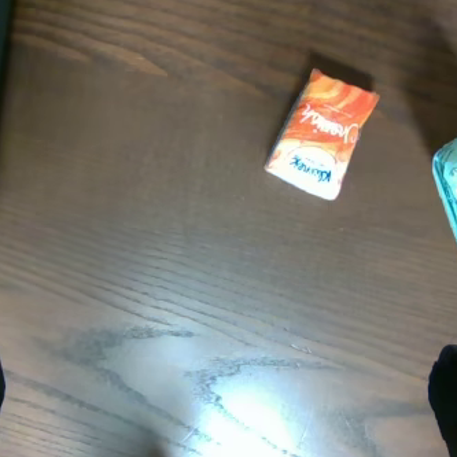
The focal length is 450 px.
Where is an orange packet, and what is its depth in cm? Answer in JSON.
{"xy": [310, 157], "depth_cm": 28.9}
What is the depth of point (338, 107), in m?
0.284
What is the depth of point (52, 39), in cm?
33.7
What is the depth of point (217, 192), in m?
0.327
